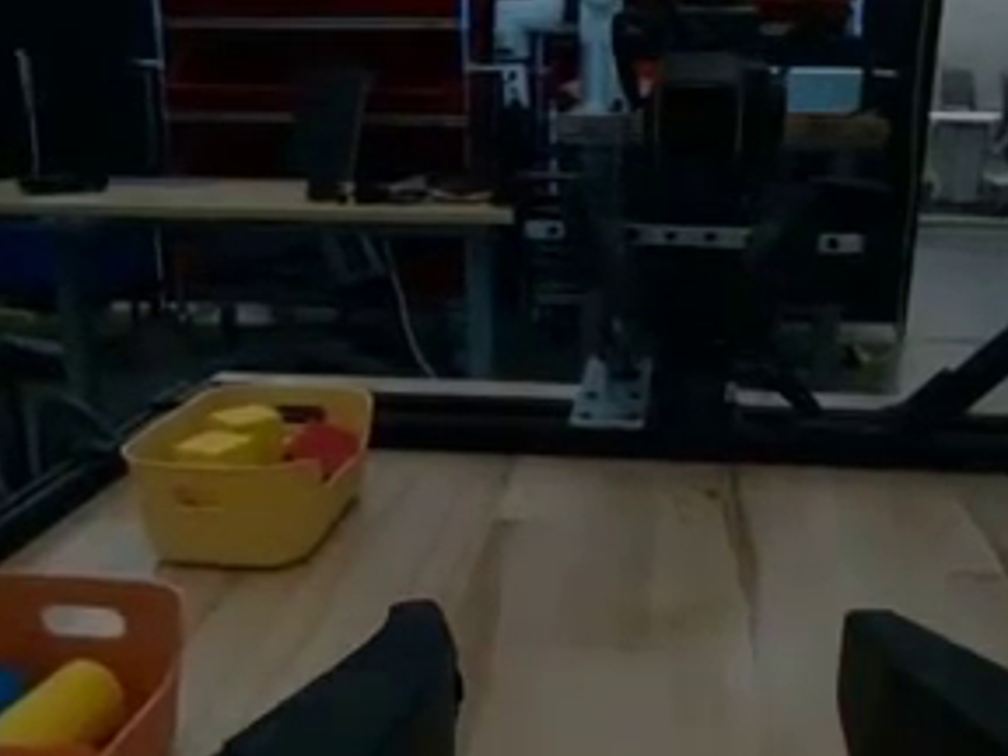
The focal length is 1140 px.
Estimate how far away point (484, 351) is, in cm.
326.0
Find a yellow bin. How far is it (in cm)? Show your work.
Position in the image: (232, 516)
Edges: (131, 476), (362, 476)
Size in pixels = 362 - 131 = 231 px
True size ~ 12.3 cm
Distance from the camera = focal length * true size / size in pixels = 1140 * 12.3 / 231 = 60.7 cm
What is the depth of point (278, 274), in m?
3.524
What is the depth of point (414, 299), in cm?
350.2
